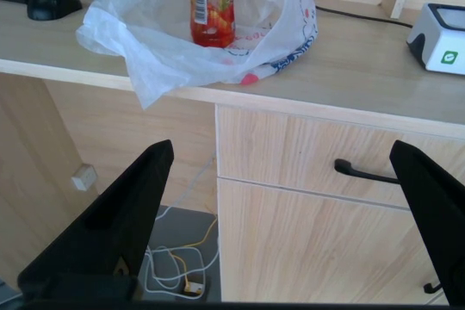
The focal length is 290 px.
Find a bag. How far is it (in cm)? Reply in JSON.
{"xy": [136, 29], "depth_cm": 29.1}
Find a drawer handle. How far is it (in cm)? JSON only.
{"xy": [343, 164], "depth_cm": 37.8}
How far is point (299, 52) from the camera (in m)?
0.403
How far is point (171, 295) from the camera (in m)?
1.069
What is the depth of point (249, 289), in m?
0.692
